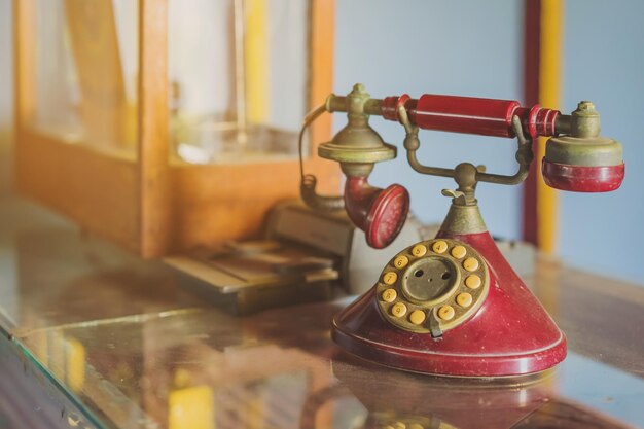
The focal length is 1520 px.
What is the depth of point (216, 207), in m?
1.490
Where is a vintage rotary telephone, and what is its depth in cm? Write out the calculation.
Pixel: (461, 260)
Edge pixels: (433, 371), (476, 100)
Size in the image = sqrt((476 - 433)^2 + (371 - 100)^2) = 274 px
Actual size ≈ 21.2 cm
Depth = focal length * actual size / size in the image = 1520 * 21.2 / 274 = 117.6 cm
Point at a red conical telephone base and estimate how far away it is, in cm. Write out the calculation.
Pixel: (470, 342)
Edge pixels: (334, 337), (555, 325)
Size in the image = sqrt((555 - 334)^2 + (337 - 325)^2) = 221 px
Actual size ≈ 16.8 cm
Depth = focal length * actual size / size in the image = 1520 * 16.8 / 221 = 115.5 cm
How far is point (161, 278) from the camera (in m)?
1.508
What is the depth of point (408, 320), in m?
1.162
